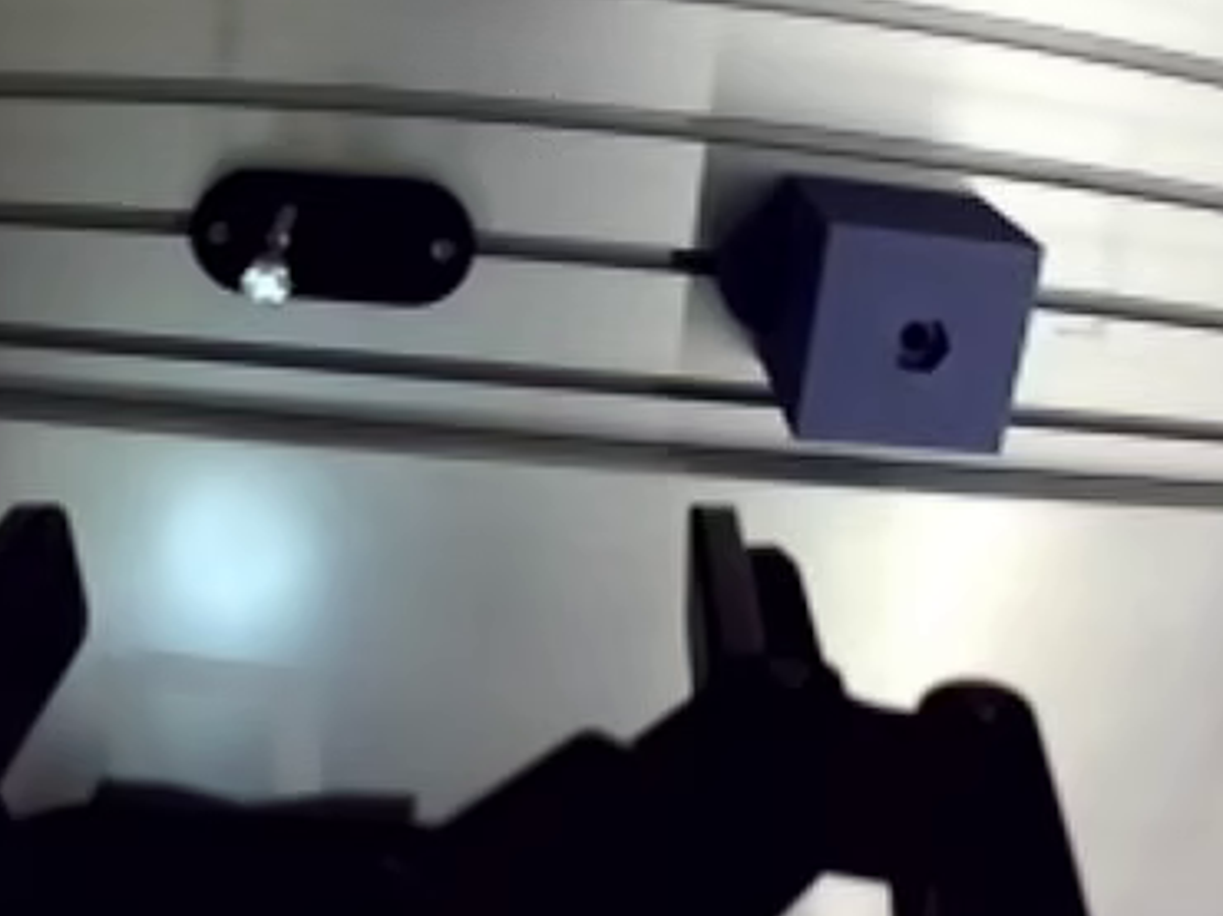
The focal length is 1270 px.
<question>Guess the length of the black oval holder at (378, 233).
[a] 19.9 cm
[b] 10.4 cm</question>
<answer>b</answer>
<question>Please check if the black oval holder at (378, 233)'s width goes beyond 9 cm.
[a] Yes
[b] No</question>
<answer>b</answer>
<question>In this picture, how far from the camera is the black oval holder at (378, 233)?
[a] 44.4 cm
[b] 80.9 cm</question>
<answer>a</answer>
